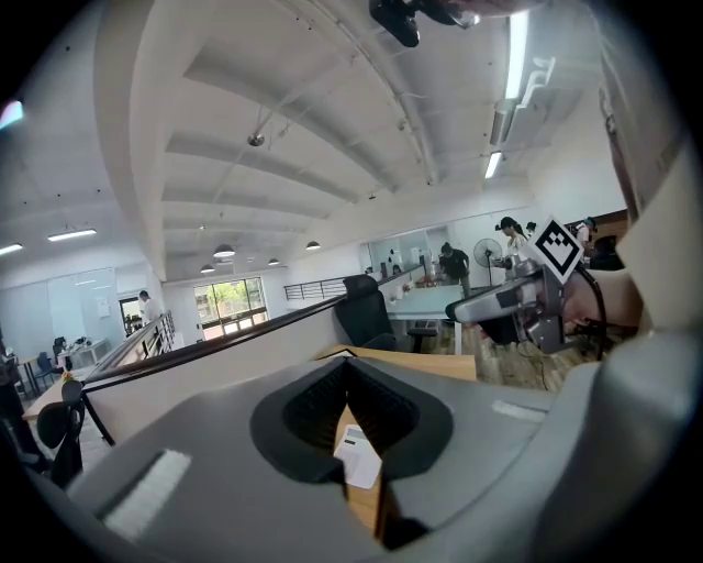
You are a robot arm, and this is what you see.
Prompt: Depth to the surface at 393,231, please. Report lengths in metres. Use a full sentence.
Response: The surface at 393,231 sits 5.366 metres from the camera.

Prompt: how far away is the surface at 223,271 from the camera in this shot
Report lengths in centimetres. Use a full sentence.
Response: The surface at 223,271 appears at a camera distance of 568.0 centimetres.

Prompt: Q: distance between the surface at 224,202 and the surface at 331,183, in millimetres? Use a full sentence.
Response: The direct distance between the surface at 224,202 and the surface at 331,183 works out to 2971 millimetres.

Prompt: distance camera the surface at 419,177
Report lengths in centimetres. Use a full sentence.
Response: The surface at 419,177 has a depth from the camera of 439.1 centimetres.

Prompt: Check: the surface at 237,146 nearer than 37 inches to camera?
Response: nope

